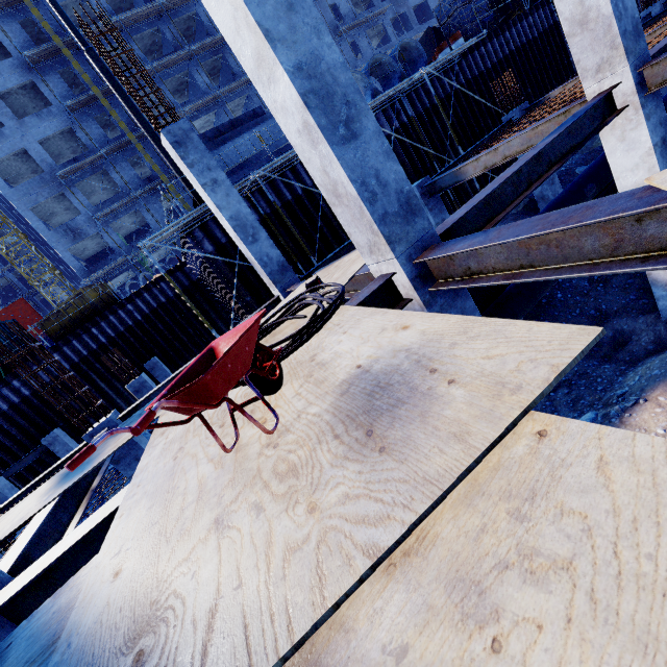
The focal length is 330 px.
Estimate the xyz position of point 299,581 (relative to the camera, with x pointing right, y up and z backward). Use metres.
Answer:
(-0.10, -0.74, -1.00)

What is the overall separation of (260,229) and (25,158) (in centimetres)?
3609

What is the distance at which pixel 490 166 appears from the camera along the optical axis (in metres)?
7.72

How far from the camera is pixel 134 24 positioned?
30.1 meters

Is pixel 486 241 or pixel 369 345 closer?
pixel 369 345

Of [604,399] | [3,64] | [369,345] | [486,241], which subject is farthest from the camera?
[3,64]

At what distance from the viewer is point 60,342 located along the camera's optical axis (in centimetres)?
1645

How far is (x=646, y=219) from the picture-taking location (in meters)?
1.89

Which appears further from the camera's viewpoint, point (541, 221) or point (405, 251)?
point (405, 251)

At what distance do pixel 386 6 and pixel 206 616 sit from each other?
53822mm

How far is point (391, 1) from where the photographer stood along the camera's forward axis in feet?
132

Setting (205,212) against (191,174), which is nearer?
(191,174)

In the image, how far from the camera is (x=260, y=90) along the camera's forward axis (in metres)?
3.35

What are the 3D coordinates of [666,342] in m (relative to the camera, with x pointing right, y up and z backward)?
(6.64, -0.18, -6.65)

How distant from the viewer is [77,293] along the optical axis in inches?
688

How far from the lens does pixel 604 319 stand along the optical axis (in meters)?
7.95

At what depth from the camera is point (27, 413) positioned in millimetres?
16141

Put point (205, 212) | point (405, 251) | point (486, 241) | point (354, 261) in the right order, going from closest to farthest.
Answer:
point (486, 241)
point (405, 251)
point (354, 261)
point (205, 212)

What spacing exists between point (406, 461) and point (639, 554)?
0.60 m

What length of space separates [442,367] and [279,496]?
89cm

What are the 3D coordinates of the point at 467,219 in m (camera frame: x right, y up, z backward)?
(1.67, 1.42, -4.15)

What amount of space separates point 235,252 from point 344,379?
36.1ft

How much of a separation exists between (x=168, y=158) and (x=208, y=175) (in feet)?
18.8
